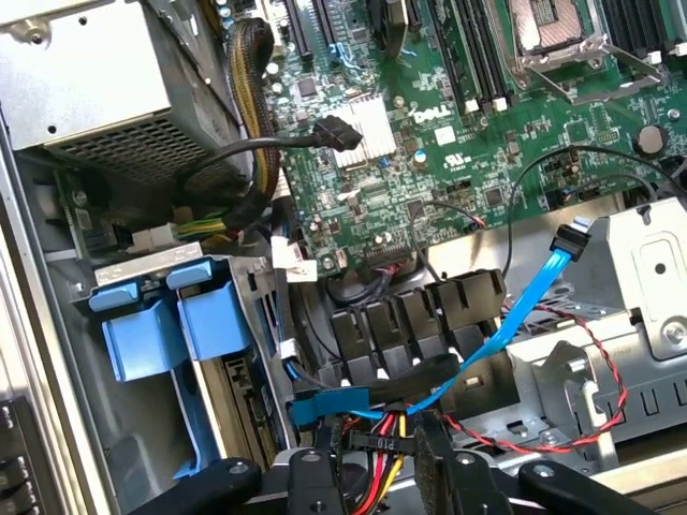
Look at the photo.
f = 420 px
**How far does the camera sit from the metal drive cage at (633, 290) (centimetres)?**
23.2

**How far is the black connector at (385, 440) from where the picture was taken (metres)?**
0.149

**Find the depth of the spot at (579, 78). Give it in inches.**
12.4

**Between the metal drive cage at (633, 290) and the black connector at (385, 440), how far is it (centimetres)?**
17.4

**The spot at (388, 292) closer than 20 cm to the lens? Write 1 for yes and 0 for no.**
0

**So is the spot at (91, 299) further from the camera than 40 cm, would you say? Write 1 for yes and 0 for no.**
0

